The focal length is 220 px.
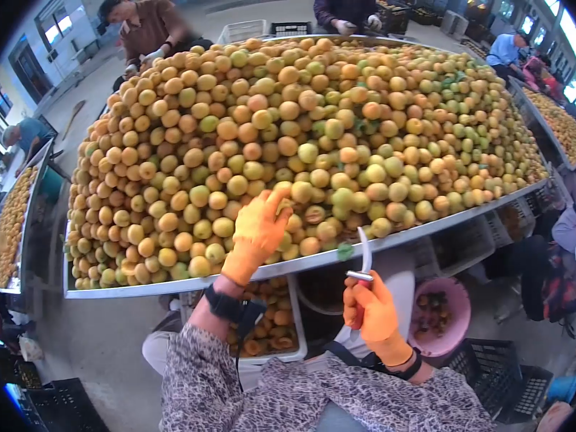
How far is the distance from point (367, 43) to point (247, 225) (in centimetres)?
113.5

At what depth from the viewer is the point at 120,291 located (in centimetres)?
40.8

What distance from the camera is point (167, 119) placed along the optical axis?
0.424 meters

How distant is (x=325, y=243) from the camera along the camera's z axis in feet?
1.524

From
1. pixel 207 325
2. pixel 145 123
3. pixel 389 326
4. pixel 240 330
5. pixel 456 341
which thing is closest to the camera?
pixel 389 326

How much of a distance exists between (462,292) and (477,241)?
0.733ft

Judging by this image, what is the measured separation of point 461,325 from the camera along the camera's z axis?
24.91 inches

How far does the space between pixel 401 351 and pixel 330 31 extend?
1349mm

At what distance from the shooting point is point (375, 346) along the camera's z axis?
26.3 cm

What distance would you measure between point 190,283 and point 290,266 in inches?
8.51

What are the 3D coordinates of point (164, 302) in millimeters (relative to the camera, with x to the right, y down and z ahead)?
(-511, 354, 758)

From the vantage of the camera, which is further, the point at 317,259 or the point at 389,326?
the point at 317,259

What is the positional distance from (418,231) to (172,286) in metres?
0.564

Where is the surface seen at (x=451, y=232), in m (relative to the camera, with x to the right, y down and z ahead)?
(0.674, 0.069, 0.730)

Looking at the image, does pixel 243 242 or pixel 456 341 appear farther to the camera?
pixel 456 341

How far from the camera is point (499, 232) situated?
609 millimetres

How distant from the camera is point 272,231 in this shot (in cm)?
33.6

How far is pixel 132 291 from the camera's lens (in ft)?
1.355

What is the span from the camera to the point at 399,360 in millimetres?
246

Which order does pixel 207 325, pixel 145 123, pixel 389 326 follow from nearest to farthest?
pixel 389 326
pixel 207 325
pixel 145 123

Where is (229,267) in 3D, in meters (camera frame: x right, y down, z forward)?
(-0.088, 0.078, 0.317)

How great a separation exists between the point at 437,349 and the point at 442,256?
422 millimetres

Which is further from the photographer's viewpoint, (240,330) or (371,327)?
(240,330)
